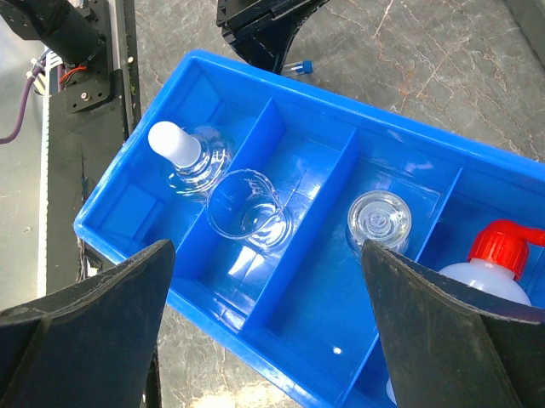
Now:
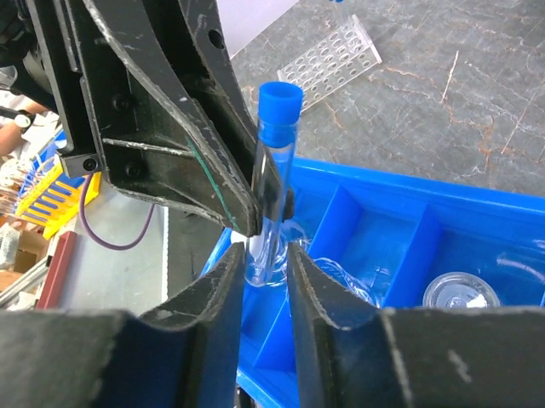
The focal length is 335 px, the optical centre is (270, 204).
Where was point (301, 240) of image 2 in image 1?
[224, 151]
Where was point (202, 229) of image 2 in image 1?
[96, 129]
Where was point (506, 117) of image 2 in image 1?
[425, 65]
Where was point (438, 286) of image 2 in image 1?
[360, 203]
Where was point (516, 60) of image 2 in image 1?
[443, 13]
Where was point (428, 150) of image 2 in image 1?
[355, 83]
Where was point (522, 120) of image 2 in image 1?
[437, 70]
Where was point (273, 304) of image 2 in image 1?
[183, 216]
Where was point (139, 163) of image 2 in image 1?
out of view
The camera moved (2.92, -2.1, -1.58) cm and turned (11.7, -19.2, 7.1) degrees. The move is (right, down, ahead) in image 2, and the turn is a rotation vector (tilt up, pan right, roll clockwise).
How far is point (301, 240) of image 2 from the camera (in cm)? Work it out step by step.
Same point in image 1: (224, 151)
Lens distortion: small
Without the rotation = (224, 151) rotated by (-11.7, 19.2, -7.1) degrees = (335, 219)
Shift in x = 335 − 301 = 34 px
Pixels from centre = 335 − 270 = 65 px
Depth = (focal length × move right − pixels from centre × move ahead) ÷ shift = (335 × 2.92 − 65 × (-1.58)) ÷ 34 = (978.2 − (-102.7)) ÷ 34 = 1080.9 ÷ 34 = 31.8 cm
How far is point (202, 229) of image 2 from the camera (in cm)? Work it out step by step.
Same point in image 1: (96, 129)
Lens distortion: small
Without the rotation = (96, 129) rotated by (-11.7, 19.2, -7.1) degrees = (220, 216)
Shift in x = 220 − 202 = 18 px
Pixels from centre = 220 − 270 = -50 px
Depth = (focal length × move right − pixels from centre × move ahead) ÷ shift = (335 × 2.92 − (-50) × (-1.58)) ÷ 18 = (978.2 − 79) ÷ 18 = 899.2 ÷ 18 = 50.0 cm
